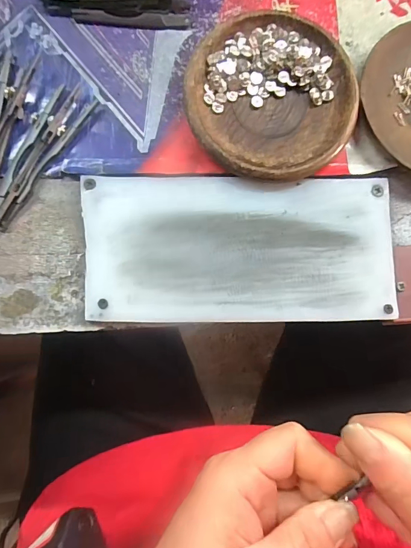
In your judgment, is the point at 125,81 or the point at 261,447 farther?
the point at 125,81

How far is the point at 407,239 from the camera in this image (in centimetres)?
25.7

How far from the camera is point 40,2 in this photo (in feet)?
0.853

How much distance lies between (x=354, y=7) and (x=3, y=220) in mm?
287

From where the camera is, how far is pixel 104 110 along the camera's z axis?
251mm

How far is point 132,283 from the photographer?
0.233 metres

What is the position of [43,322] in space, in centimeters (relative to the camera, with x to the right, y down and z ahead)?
(-10.1, 3.0, 23.5)

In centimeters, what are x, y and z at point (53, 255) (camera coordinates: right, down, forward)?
(-9.7, -1.2, 24.0)

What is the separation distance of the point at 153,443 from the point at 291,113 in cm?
30.1

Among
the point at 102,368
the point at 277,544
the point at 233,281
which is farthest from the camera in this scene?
the point at 102,368

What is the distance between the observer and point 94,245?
234mm

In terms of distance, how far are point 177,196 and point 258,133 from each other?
2.72 inches

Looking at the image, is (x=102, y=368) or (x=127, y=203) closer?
(x=127, y=203)

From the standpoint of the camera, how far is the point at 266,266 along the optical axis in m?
0.238

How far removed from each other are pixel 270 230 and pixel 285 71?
0.356 feet

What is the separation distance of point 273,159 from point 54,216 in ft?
0.481

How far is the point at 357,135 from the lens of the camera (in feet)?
0.857

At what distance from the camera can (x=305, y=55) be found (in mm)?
254

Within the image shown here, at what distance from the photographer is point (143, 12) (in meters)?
0.257

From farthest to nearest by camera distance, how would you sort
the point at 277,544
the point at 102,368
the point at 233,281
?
the point at 102,368
the point at 233,281
the point at 277,544

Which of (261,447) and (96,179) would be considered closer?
(261,447)

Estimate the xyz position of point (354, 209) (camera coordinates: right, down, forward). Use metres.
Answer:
(0.098, -0.043, 0.248)
